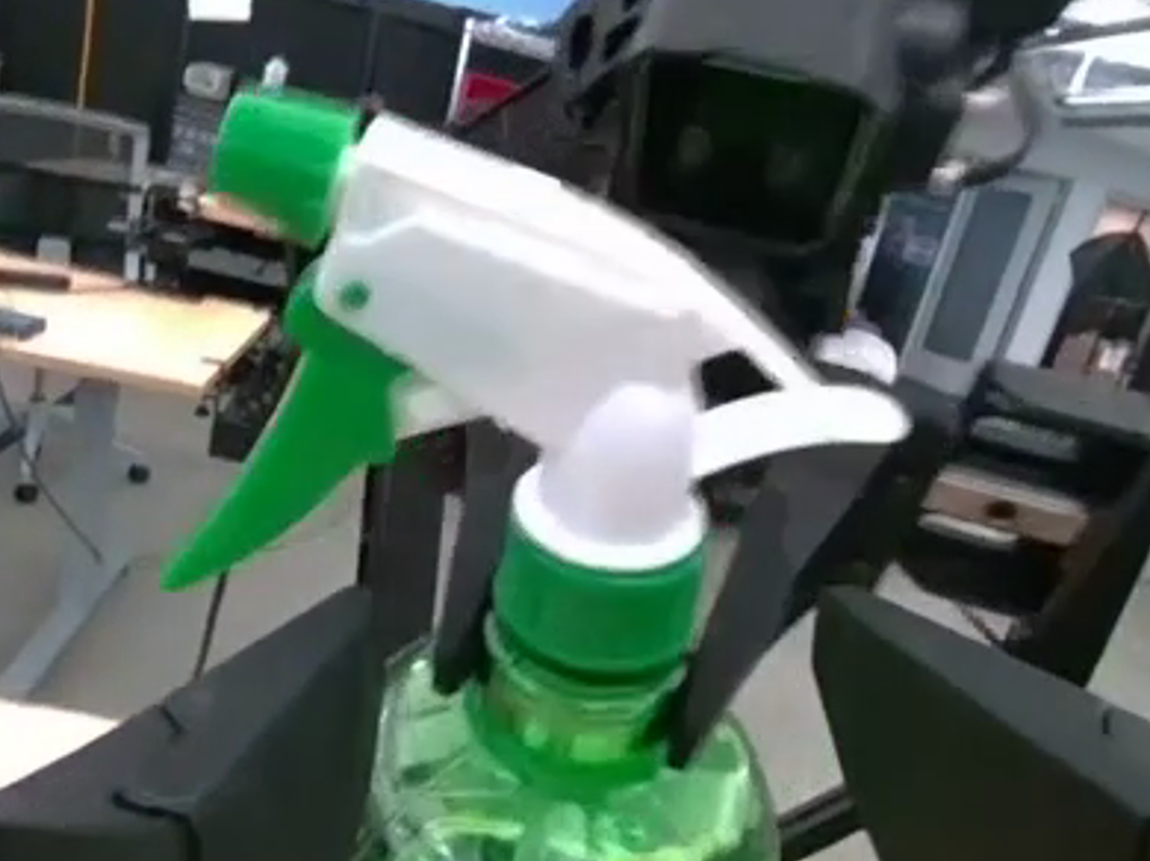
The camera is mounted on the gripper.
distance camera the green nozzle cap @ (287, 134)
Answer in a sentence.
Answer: Seen from the camera, the green nozzle cap @ (287, 134) lies at a depth of 0.107 metres.
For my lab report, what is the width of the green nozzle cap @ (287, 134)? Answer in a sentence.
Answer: Edge to edge, the green nozzle cap @ (287, 134) spans 0.013 metres.
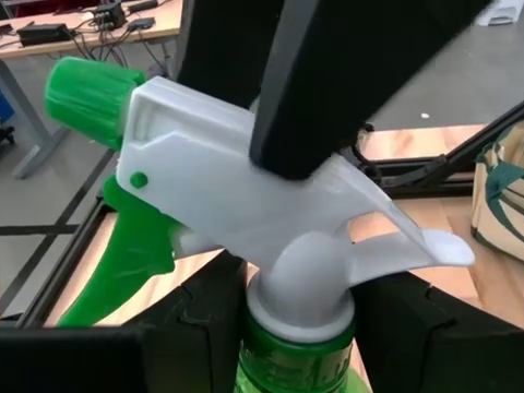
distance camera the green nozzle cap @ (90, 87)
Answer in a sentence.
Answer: Seen from the camera, the green nozzle cap @ (90, 87) lies at a depth of 0.064 metres.
